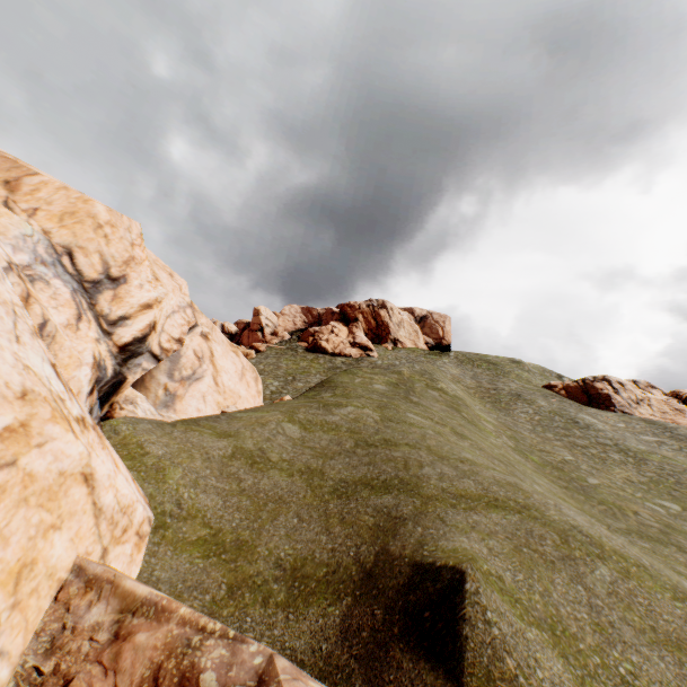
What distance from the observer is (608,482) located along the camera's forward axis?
21045 millimetres

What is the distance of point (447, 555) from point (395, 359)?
54.6m

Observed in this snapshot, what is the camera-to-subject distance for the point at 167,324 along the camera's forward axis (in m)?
14.4

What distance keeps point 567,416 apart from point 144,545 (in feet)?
126

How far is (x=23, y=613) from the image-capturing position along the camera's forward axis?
14.5 ft

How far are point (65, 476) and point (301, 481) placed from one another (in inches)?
247

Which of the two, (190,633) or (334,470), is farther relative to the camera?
(334,470)

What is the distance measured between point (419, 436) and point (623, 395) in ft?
159

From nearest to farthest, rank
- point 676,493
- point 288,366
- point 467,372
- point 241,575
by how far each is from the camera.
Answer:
point 241,575 < point 676,493 < point 288,366 < point 467,372

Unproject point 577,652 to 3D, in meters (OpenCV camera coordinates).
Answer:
(3.55, 4.70, 5.45)

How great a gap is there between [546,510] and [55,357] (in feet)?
40.8

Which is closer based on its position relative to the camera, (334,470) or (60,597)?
(60,597)

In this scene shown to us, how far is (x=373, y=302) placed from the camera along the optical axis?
74529 millimetres

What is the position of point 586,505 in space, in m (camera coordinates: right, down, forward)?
(11.21, 7.52, 16.55)

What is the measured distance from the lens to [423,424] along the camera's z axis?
1711cm

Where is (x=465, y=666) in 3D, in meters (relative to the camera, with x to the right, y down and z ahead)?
(1.55, 4.10, 4.57)

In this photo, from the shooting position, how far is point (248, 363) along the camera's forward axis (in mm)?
24159

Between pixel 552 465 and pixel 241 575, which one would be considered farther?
pixel 552 465

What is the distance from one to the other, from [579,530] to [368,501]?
4.99m

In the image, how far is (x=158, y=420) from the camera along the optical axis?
495 inches

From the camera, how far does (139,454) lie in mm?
9960

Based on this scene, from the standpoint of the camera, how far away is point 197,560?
750 centimetres

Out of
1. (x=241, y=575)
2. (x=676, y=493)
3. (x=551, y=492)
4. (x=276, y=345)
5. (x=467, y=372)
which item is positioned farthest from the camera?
(x=276, y=345)
